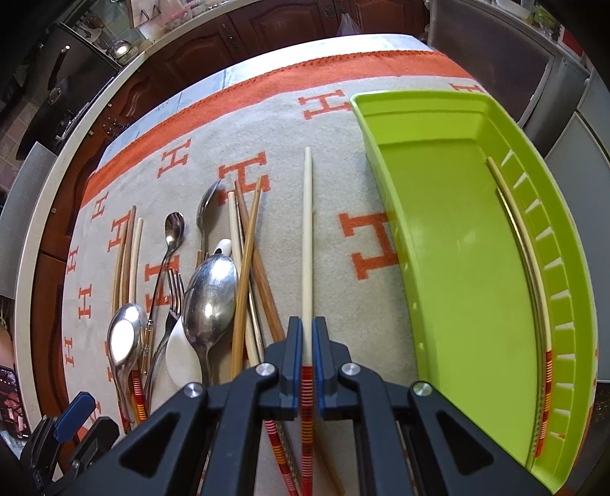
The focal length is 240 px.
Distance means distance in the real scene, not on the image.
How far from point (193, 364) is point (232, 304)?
4.9 centimetres

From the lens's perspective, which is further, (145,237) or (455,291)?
(145,237)

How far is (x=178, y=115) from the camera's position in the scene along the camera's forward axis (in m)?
0.252

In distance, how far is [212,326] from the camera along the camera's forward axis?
129 millimetres

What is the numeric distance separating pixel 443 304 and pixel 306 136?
6.44 inches

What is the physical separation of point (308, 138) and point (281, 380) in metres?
0.176

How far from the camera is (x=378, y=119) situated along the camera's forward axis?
13.3 cm

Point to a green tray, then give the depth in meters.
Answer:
[457, 237], 0.124 meters

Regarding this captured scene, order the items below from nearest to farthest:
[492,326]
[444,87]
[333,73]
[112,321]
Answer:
[492,326]
[112,321]
[444,87]
[333,73]

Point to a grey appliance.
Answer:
[495, 53]

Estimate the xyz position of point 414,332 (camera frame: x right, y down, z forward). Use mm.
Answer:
(57, 37, 110)

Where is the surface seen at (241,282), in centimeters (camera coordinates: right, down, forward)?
(-4.0, 1.2, 13.9)

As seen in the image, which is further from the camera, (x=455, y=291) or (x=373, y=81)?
(x=373, y=81)

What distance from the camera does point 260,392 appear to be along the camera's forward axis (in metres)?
0.071

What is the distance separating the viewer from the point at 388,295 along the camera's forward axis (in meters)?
0.128

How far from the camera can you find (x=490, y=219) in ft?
0.397

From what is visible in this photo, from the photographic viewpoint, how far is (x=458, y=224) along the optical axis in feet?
0.413

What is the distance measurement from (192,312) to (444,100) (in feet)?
0.740

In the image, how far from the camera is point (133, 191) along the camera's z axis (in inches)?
8.72
